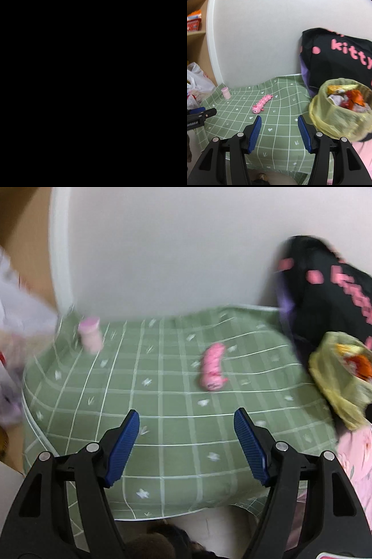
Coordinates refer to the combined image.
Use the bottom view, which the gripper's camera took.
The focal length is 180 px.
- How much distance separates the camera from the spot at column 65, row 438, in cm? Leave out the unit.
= 22.3
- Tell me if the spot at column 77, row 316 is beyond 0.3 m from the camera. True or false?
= True
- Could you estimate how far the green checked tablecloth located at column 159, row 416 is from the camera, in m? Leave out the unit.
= 0.284
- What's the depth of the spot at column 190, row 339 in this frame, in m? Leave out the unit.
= 0.436
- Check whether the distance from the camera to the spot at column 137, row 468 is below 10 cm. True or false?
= False
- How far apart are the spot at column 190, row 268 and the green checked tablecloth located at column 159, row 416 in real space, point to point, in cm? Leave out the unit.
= 32.7
